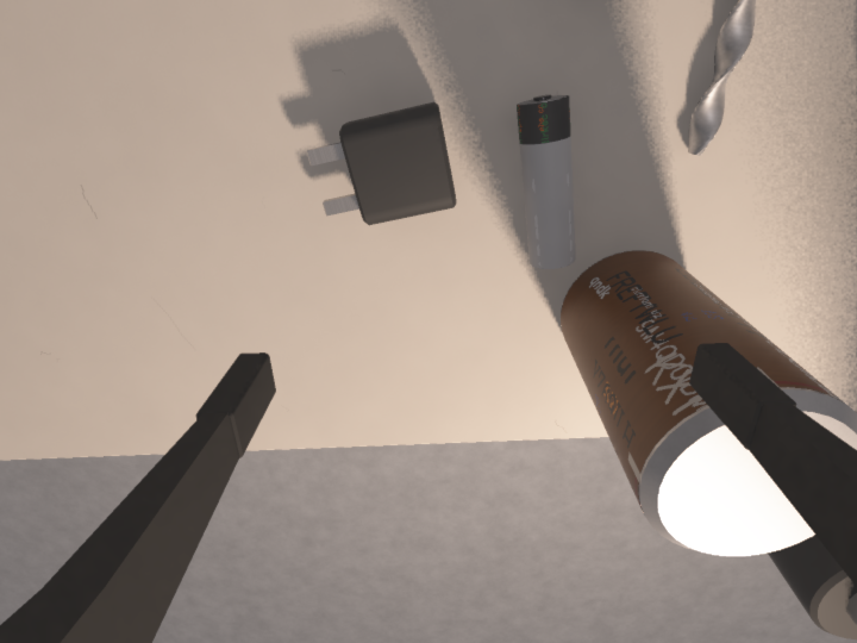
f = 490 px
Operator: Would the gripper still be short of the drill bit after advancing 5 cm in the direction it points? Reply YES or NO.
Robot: YES
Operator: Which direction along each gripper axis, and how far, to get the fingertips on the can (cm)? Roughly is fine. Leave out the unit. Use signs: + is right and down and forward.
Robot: [+6, +3, +2]
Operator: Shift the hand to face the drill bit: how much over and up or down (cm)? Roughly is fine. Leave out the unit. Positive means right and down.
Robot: [+10, -7]
